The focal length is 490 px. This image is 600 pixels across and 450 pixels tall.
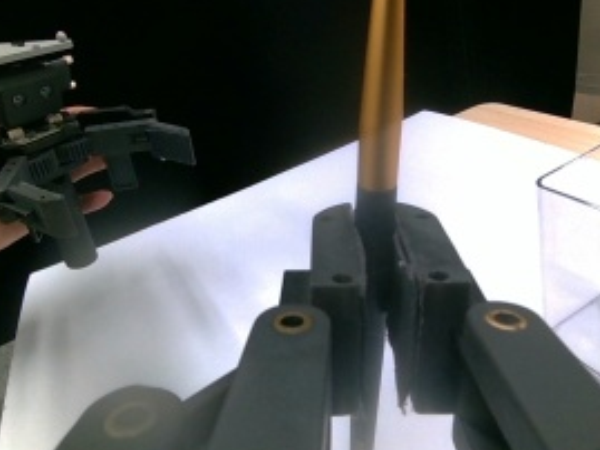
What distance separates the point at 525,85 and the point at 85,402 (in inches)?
49.78

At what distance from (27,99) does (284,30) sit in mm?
745

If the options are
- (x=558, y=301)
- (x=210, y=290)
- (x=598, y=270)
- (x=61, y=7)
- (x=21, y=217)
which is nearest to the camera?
(x=598, y=270)

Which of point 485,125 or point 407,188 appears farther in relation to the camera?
point 485,125

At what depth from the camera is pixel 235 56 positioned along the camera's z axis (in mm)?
968

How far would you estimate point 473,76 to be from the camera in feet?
3.996

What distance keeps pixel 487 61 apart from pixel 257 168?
2.172ft

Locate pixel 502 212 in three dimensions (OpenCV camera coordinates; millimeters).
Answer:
(162, -10, 376)

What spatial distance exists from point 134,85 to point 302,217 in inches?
24.65

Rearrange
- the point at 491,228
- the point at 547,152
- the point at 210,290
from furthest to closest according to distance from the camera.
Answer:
the point at 547,152
the point at 210,290
the point at 491,228

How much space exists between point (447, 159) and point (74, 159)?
33.3cm

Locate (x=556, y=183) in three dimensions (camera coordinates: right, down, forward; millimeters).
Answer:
(122, -20, 222)

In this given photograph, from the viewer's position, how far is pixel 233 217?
19.53 inches

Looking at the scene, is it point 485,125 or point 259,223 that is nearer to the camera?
point 259,223

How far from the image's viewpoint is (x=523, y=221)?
36.0cm

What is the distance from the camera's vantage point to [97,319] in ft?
1.327

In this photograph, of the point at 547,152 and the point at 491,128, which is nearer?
the point at 547,152

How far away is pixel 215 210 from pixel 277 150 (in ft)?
1.799

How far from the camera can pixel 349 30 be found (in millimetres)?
1002

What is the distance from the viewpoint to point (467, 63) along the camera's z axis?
1.213 m

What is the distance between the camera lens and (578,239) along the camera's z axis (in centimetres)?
20.7

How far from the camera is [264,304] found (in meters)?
0.361

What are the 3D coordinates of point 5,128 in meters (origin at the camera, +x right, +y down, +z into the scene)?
(-0.184, -0.061, 0.312)
